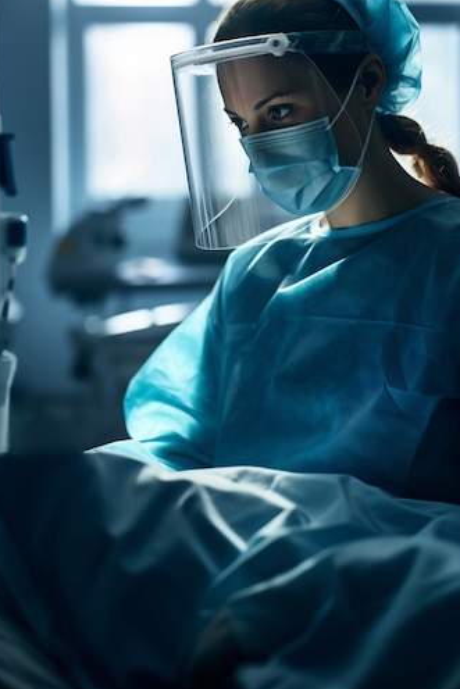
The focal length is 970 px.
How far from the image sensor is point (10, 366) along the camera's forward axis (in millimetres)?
1515

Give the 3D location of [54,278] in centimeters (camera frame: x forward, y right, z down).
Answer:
(354, -64, -24)

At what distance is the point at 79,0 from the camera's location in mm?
4516

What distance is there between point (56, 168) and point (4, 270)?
298 centimetres

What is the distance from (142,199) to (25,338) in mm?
1168

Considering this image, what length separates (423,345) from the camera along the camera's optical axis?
112cm

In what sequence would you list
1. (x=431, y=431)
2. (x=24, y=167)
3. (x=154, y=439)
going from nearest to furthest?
(x=431, y=431), (x=154, y=439), (x=24, y=167)

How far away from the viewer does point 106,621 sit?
78 cm

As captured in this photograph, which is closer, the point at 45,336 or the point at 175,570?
the point at 175,570

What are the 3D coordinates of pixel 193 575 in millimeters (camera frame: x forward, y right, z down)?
(796, -29, 188)

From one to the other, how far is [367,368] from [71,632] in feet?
1.65

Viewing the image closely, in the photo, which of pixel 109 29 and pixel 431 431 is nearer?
pixel 431 431

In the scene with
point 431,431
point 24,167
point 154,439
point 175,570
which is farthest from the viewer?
point 24,167

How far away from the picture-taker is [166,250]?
15.5 feet

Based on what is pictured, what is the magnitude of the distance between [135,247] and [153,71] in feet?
2.76

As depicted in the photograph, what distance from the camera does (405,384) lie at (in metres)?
1.13

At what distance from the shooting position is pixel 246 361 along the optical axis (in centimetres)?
127

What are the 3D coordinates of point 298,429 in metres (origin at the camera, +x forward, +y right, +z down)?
(1.20, 0.08, 0.10)

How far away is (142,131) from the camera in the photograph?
460 centimetres

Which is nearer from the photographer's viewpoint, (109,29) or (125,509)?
(125,509)

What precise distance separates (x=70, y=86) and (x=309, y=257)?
3.56 meters

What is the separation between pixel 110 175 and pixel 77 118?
31cm

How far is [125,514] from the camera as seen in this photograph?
845 mm
